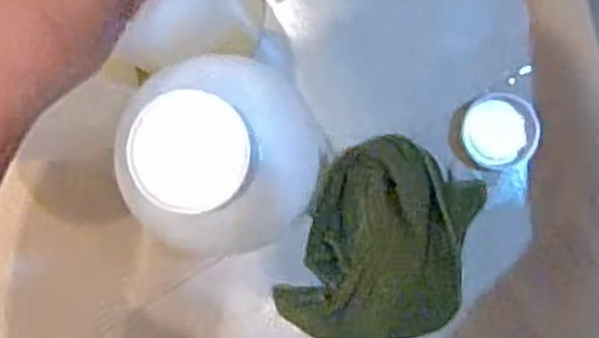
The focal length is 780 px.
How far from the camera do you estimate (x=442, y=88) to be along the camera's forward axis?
0.524m

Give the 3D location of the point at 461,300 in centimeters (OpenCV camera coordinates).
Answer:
(10.7, 8.7, 51.2)

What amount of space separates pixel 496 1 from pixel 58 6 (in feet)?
1.080

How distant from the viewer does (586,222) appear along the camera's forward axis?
1.708 feet

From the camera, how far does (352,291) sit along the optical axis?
508 millimetres

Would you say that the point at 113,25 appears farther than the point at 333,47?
No

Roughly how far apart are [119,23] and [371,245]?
0.255 meters

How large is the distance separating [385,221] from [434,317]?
73mm

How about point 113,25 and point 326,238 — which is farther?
point 326,238

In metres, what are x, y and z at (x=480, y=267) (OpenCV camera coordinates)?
(0.119, 0.065, 0.510)

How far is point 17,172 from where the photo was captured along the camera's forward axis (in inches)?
20.77

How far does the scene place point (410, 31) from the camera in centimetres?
53.1

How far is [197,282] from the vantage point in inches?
20.85

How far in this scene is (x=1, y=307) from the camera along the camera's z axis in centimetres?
53.6

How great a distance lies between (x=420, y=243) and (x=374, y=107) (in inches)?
3.84

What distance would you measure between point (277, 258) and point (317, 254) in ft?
0.090

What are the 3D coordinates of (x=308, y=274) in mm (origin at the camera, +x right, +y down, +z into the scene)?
(6, 70, 517)

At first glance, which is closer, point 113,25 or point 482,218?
point 113,25

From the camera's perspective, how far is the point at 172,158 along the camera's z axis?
12.05 inches

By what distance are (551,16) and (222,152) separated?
0.312 m

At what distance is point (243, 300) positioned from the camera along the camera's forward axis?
527mm
